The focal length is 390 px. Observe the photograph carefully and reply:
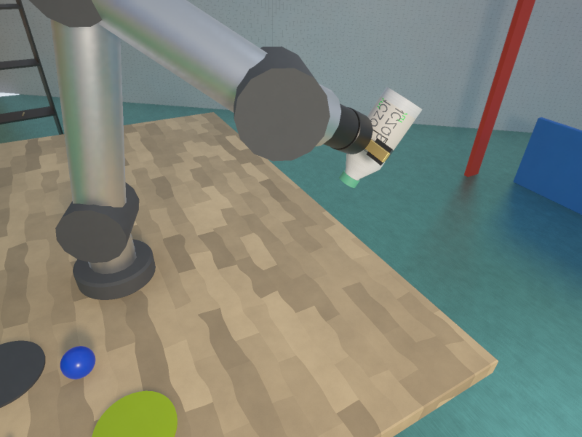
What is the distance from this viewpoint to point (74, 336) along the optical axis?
552 millimetres

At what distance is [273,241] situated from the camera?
748mm

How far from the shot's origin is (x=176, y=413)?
1.508ft

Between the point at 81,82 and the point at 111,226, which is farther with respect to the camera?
the point at 111,226

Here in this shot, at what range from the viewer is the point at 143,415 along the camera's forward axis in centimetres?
45.6

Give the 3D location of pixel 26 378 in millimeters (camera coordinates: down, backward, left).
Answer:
(202, -492, 335)

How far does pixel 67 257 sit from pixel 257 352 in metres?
0.402

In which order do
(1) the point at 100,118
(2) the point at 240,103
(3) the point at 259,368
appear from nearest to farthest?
(2) the point at 240,103 → (1) the point at 100,118 → (3) the point at 259,368

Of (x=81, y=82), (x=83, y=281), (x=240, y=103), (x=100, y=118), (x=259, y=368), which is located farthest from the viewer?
(x=83, y=281)

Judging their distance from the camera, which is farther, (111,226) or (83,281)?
(83,281)

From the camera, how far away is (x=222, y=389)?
491mm

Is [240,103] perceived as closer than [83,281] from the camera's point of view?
Yes

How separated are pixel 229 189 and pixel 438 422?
1.058 m

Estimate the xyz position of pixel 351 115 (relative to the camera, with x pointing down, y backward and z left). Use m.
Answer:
(-0.128, -0.484, -0.075)

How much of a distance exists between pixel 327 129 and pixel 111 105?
0.271 metres

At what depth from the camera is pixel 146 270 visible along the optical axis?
629 mm

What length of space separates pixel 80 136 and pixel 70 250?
17.3cm

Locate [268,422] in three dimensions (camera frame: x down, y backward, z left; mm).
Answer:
(240, -458, 27)

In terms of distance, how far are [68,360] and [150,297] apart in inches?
6.21

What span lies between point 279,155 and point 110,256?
13.11 inches

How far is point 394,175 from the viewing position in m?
2.769

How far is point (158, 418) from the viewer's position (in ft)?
1.490

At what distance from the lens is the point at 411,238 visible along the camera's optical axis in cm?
215.2
